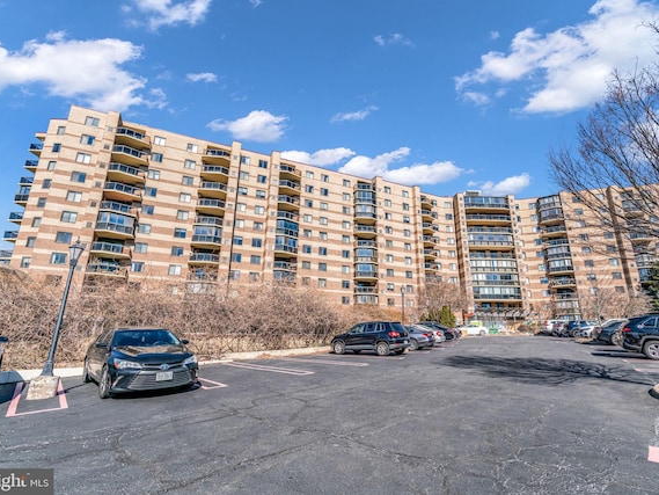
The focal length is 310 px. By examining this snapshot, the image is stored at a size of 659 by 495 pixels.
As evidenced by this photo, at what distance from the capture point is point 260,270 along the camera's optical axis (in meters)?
44.1

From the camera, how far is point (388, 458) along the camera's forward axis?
3.67 metres

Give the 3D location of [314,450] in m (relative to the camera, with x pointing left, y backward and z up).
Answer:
(0.18, -3.99, -2.61)

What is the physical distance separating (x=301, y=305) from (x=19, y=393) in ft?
40.1

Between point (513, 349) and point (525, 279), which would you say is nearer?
point (513, 349)

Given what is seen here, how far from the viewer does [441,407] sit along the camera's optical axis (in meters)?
5.82

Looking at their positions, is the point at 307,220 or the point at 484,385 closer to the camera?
the point at 484,385

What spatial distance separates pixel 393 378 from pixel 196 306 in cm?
1051

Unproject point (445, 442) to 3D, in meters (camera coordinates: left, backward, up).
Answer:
(-1.57, -4.10, -2.63)

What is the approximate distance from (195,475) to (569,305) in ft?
231

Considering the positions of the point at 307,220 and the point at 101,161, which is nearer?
the point at 101,161

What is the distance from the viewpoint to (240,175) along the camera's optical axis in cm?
4671

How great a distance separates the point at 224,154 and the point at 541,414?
4815 centimetres

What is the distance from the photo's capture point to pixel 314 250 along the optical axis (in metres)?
49.0

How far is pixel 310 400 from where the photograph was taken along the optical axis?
6.65m

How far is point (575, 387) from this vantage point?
292 inches

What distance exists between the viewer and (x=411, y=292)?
54.0 m

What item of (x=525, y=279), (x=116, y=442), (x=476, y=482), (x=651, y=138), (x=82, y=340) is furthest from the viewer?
(x=525, y=279)

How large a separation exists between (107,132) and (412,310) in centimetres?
4851

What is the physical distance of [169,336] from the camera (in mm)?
8847

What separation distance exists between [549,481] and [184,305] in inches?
602

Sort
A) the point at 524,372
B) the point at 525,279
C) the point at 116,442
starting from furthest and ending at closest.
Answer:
the point at 525,279 → the point at 524,372 → the point at 116,442

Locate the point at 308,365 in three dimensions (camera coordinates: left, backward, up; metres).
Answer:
(0.79, -12.23, -4.66)
